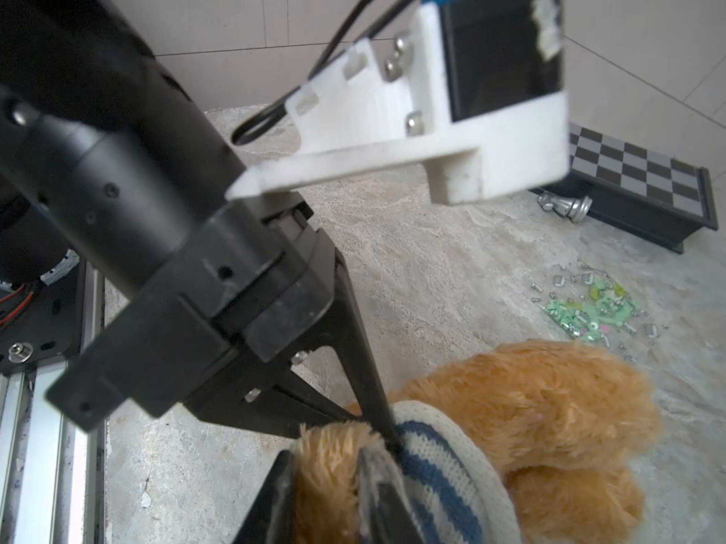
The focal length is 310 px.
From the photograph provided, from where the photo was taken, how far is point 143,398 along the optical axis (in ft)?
0.194

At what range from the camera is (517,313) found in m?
0.325

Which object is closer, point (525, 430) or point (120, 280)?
point (120, 280)

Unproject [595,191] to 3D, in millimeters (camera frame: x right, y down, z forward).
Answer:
(274, -88, 422)

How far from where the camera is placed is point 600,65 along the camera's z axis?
0.565 metres

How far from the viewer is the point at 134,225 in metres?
0.071

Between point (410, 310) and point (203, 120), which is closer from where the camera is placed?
point (203, 120)

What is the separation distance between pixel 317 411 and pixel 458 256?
0.277 meters

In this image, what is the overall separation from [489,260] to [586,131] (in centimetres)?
26.5

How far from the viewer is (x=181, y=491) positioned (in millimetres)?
184

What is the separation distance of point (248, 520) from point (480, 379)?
0.414 feet

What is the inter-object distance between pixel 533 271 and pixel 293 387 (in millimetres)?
325

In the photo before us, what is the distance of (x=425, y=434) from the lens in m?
0.118

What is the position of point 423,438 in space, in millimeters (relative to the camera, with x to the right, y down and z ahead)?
(22, 60, 117)

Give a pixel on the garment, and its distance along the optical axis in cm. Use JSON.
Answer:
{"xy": [443, 470], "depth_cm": 11.0}

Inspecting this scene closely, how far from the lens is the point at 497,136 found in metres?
0.085

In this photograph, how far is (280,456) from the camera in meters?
0.077

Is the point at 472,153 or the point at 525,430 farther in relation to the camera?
the point at 525,430
